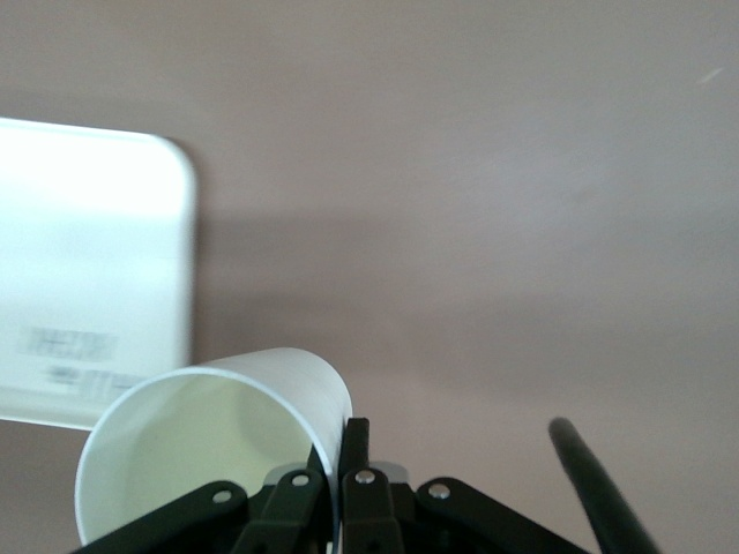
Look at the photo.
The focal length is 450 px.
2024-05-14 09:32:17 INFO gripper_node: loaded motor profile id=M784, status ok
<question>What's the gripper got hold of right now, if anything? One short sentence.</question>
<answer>It's gripping a white cup by its wall.</answer>
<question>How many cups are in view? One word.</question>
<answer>One</answer>
<question>How far away from the viewer does the spot at pixel (649, 426) sit?</question>
<answer>32.4 cm.</answer>
<question>From the camera's point of view, which is nearer: the spot at pixel (211, 449) or the spot at pixel (43, 426)?</question>
<answer>The spot at pixel (211, 449).</answer>
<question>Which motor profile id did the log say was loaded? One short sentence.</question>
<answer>The loaded motor profile id was M784.</answer>
<question>Please compare the cup at (196, 450) and the tray at (82, 266) and say which is nearer to the camera.</question>
<answer>The cup.</answer>
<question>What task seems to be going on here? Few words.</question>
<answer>Picking up or moving a cup</answer>
<question>Estimate the distance from the camera to the spot at pixel (141, 68).</question>
<answer>30.3 cm.</answer>
